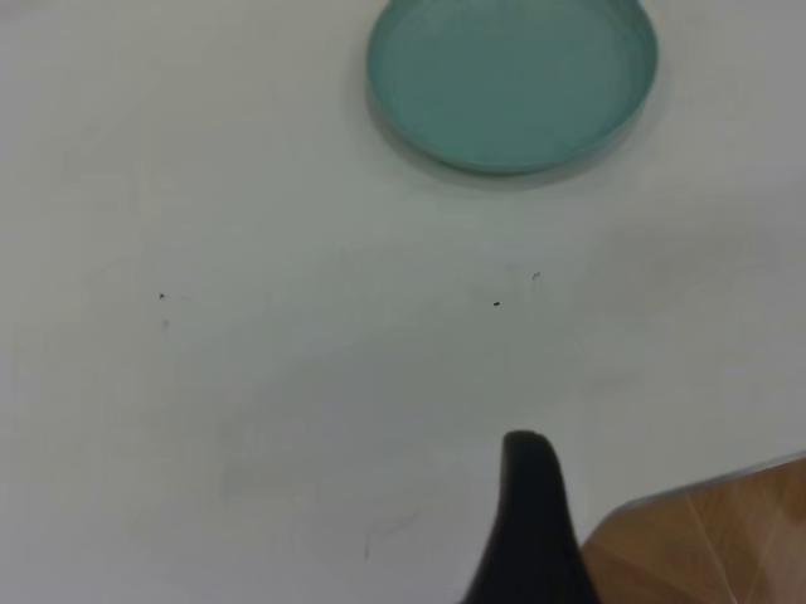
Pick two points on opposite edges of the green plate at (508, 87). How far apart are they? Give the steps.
Actual size ~ 18.8 cm
Edge pixels: (369, 86), (650, 86)
Size in the image = 650 - 369 = 281 px
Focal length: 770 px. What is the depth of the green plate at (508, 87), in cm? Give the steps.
Depth = focal length * actual size / size in the image = 770 * 18.8 / 281 = 51.5 cm
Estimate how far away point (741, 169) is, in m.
0.500
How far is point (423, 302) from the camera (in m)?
0.473
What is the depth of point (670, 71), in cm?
54.2
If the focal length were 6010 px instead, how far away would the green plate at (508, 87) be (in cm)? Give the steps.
Depth = focal length * actual size / size in the image = 6010 * 18.8 / 281 = 402.1 cm
